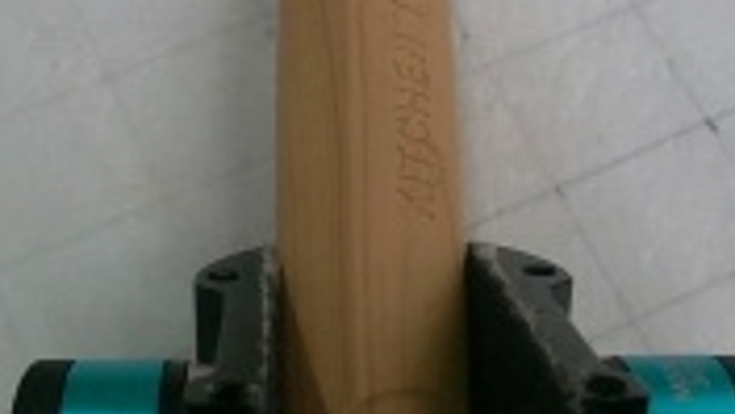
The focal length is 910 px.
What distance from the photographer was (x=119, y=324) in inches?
4.32

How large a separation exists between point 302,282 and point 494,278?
0.060ft

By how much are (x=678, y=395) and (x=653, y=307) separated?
4.5 centimetres

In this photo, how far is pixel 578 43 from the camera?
0.13 metres

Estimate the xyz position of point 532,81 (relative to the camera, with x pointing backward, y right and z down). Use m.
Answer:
(-0.128, 0.022, -0.017)

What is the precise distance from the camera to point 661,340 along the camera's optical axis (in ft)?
0.38

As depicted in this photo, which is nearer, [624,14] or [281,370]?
[281,370]

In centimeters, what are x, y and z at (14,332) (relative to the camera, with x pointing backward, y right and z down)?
(-10.8, -4.4, 1.5)

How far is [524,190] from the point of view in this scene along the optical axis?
0.400ft

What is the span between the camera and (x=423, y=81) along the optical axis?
96 millimetres

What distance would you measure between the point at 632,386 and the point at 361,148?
0.04 m

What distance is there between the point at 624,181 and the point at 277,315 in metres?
0.06

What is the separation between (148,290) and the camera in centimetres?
11.2

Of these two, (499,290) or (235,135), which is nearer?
(499,290)

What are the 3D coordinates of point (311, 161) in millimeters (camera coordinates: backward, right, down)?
(-92, -6, -4)

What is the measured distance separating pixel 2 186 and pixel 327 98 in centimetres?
4.9

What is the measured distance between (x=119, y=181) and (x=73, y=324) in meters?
0.02

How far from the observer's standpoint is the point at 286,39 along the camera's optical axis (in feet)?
0.33

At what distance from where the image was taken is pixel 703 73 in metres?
0.13

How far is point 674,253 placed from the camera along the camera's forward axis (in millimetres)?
121
